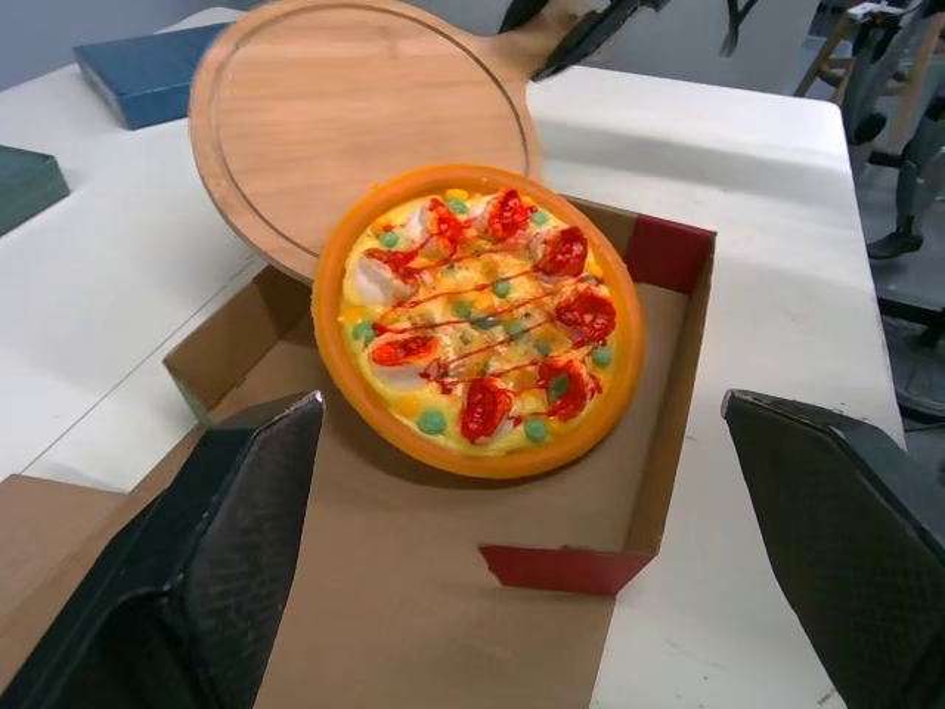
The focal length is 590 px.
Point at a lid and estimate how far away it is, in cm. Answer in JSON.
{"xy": [322, 99], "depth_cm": 31.8}
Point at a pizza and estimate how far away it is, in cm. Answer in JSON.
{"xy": [477, 318], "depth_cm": 28.7}
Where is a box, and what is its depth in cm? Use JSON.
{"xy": [402, 616], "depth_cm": 22.6}
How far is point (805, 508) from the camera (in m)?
0.079
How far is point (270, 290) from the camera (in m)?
0.317
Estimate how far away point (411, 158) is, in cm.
33.0
